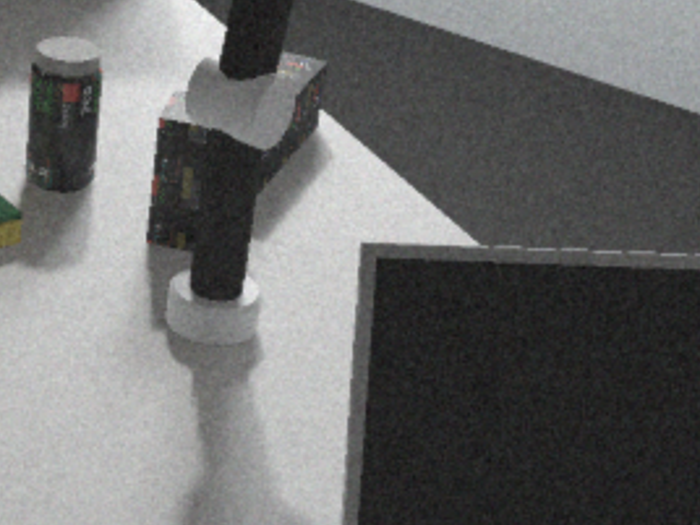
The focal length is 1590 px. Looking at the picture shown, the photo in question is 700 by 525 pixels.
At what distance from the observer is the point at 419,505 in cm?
102.2

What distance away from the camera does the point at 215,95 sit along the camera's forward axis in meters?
1.163

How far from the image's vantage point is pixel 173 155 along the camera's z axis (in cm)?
133.8

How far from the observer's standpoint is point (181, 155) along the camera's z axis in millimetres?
1337
